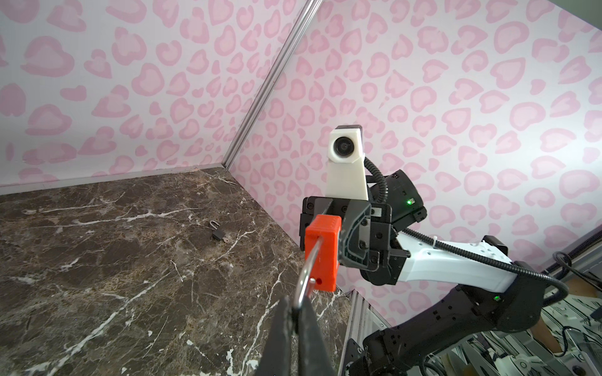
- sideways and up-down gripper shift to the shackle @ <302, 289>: right: 1 cm, up: 1 cm
